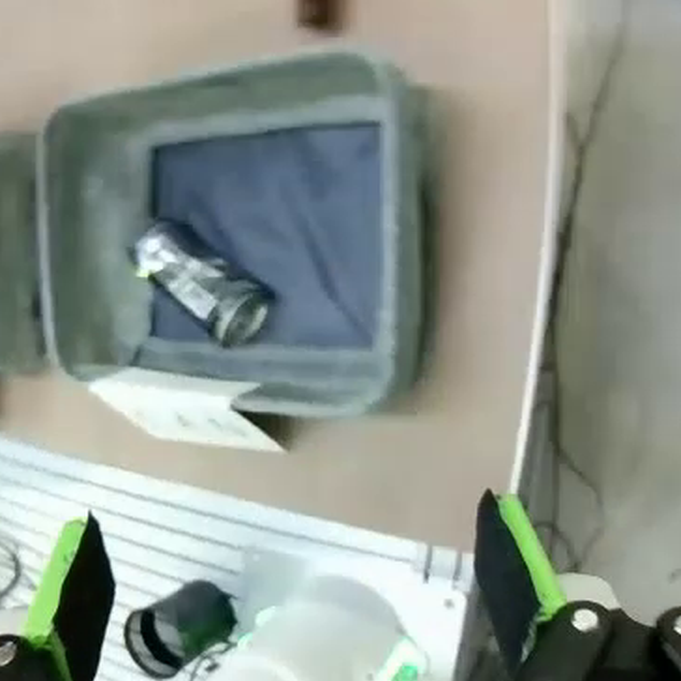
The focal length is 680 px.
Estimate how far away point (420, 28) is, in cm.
46.3
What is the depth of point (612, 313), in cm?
114.9
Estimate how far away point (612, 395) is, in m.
1.156
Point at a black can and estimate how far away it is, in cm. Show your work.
Position in the image: (174, 257)
Edges: (146, 232), (259, 330)
Apparent span = sqrt((259 - 146)**2 + (330 - 232)**2) = 150 px
True span ~ 12.1 cm
Distance from the camera = focal length * true span / apparent span = 680 * 12.1 / 150 = 54.9 cm
